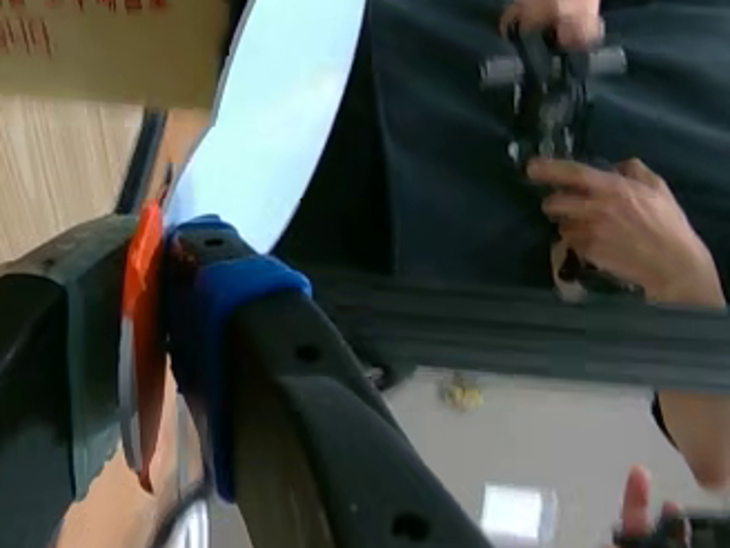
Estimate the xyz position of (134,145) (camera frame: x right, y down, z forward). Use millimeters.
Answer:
(-126, -70, 466)

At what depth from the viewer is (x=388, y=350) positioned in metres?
0.833

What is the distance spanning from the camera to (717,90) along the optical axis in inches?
37.10

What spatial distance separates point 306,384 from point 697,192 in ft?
3.071

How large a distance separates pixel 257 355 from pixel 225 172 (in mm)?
58

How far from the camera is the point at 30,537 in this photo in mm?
87

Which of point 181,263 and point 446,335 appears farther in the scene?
point 446,335

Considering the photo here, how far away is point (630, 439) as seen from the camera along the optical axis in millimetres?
2557

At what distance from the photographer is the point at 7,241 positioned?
295 millimetres

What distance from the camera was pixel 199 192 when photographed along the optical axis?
124 mm

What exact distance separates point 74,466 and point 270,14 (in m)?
0.075

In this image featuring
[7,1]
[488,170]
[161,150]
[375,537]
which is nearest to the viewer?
[375,537]

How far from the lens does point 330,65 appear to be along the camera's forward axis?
6.78 inches

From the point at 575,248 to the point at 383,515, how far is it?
0.806 meters

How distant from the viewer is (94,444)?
100 millimetres

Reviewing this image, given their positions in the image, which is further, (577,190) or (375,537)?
(577,190)

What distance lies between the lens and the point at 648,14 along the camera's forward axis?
0.956m

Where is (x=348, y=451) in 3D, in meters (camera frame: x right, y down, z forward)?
(-0.001, 0.014, 0.070)

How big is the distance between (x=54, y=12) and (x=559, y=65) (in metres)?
0.732

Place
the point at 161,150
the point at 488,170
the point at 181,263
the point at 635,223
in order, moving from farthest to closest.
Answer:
the point at 488,170, the point at 635,223, the point at 161,150, the point at 181,263

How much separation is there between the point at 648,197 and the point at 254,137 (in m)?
0.729

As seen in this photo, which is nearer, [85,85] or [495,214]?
[85,85]

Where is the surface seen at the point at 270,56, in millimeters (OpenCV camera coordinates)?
(-16, -36, 141)
